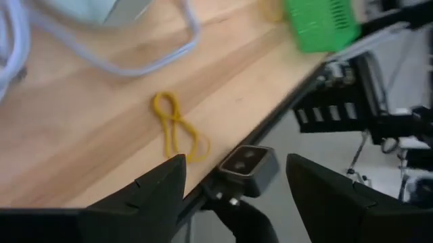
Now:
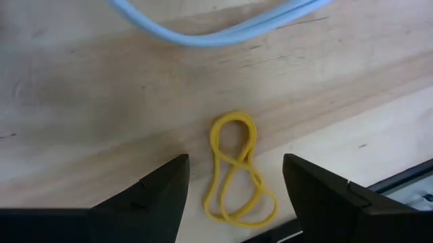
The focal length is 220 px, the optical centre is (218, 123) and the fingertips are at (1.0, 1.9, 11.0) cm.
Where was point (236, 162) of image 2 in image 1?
[174, 118]
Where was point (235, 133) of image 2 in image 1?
[166, 102]
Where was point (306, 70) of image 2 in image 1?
[189, 66]
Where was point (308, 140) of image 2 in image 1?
[209, 100]
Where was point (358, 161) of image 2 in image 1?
[242, 109]
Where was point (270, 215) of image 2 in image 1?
[207, 151]
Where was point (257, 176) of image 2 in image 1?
[189, 125]
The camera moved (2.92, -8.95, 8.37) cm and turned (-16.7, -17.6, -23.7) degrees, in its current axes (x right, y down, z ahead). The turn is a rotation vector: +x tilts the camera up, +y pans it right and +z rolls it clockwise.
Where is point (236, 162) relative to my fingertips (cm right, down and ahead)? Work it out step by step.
In image 1: (174, 118)
Lens distortion: small
With the camera's turn undone = (174, 118) rotated by (16.7, 17.6, 23.7) degrees = (260, 49)
Disparity in y = 49 - 162 = -113 px
Pixels from centre = 49 - 123 = -74 px
Depth = (focal length × move down - pixels from centre × move ahead) / disparity = (220 × (-8.95) - (-74) × 8.37) / (-113) = (-1969 - (-619.38)) / (-113) = -1349.62 / (-113) = 11.9 cm
Right of the camera = (x - centre x) × depth / focal length = (236 - 218) × 11.9 / 220 = 1.0 cm
Down from the camera = (y - centre y) × depth / focal length = (162 - 123) × 11.9 / 220 = 2.1 cm
From the fingertips = (right, down, depth) - fingertips = (1.0, 2.1, 11.9) - (1.0, 1.9, 11.0) = (0.0, 0.2, 0.9) cm
Between the fingers? maybe
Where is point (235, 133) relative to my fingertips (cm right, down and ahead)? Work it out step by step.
In image 1: (166, 102)
Lens distortion: small
With the camera's turn undone = (166, 102) rotated by (16.7, 17.6, 23.7) degrees = (259, 29)
Disparity in y = 29 - 133 = -104 px
Pixels from centre = 29 - 123 = -94 px
Depth = (focal length × move down - pixels from centre × move ahead) / disparity = (220 × (-8.95) - (-94) × 8.37) / (-104) = (-1969 - (-786.78)) / (-104) = -1182.22 / (-104) = 11.4 cm
Right of the camera = (x - centre x) × depth / focal length = (235 - 218) × 11.4 / 220 = 0.9 cm
Down from the camera = (y - centre y) × depth / focal length = (133 - 123) × 11.4 / 220 = 0.5 cm
From the fingertips = (right, down, depth) - fingertips = (0.9, 0.5, 11.4) - (1.0, 1.9, 11.0) = (-0.1, -1.4, 0.4) cm
Between the fingers? maybe
